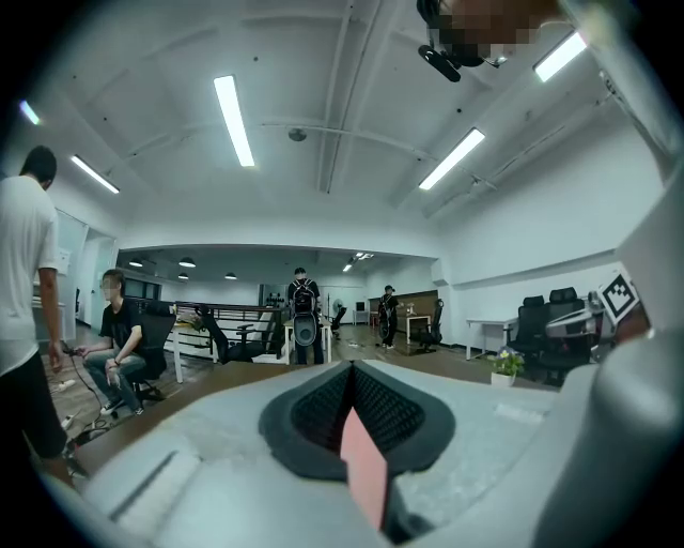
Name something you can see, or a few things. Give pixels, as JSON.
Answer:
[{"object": "mat", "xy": [363, 466]}]

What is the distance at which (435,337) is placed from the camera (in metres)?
2.515

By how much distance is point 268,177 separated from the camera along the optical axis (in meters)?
2.612

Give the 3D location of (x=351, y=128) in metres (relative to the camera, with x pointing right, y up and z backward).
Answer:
(0.102, 1.921, -1.686)

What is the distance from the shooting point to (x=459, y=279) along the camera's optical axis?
3018 mm

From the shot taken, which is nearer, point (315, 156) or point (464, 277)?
point (315, 156)

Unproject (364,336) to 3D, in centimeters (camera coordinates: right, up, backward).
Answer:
(69.6, -198.3, -496.7)

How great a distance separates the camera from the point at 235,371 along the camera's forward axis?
0.620m

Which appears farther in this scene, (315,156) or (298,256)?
(298,256)

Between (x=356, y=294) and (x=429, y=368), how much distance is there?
456.5 cm

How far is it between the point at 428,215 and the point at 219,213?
4.393 m

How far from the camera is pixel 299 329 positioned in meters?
2.133

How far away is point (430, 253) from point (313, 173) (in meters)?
2.926

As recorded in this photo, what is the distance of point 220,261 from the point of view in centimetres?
459.3

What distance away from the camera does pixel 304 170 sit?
2532 millimetres

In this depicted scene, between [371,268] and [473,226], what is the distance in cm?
329.1

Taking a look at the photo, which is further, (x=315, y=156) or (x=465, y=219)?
(x=465, y=219)

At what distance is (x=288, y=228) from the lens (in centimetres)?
284.2
